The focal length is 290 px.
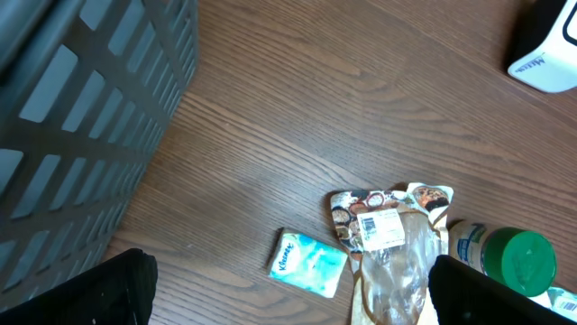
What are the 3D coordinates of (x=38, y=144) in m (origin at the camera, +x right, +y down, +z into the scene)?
(-0.094, -0.007, 0.108)

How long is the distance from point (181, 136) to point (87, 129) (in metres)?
0.186

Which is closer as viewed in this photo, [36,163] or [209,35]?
[36,163]

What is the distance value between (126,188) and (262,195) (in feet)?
0.453

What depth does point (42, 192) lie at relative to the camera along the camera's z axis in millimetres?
126

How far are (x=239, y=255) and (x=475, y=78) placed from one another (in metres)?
0.385

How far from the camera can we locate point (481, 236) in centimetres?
31.8

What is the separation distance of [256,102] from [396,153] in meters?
0.184

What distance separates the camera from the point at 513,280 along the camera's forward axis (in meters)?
0.288

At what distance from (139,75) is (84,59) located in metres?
0.064

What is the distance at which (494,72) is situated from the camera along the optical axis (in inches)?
15.80

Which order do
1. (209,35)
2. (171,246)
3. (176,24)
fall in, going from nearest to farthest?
(176,24) < (171,246) < (209,35)

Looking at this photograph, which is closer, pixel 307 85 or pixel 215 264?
pixel 215 264

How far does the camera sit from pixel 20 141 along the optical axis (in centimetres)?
9.7

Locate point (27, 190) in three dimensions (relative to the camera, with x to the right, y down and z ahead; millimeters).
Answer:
(-103, 11, 114)

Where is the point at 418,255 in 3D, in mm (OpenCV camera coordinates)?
(148, 106, 333)

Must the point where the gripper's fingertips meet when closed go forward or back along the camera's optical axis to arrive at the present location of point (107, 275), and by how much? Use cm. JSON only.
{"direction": "back", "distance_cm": 2.0}

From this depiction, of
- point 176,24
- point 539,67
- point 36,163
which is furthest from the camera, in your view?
point 539,67

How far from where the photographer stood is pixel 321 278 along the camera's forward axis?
312 millimetres

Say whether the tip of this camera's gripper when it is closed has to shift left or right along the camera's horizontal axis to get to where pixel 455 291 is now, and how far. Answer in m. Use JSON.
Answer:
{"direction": "right", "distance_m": 0.047}

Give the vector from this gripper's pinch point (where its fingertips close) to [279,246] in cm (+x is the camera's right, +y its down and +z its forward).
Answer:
(-0.9, 5.5, 21.5)

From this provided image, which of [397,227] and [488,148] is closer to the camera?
[397,227]

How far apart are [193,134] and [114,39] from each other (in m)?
0.204

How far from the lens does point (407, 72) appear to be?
37.8cm

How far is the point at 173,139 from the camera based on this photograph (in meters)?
0.323

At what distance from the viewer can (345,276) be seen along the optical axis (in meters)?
0.346

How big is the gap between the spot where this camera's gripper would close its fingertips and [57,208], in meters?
0.129
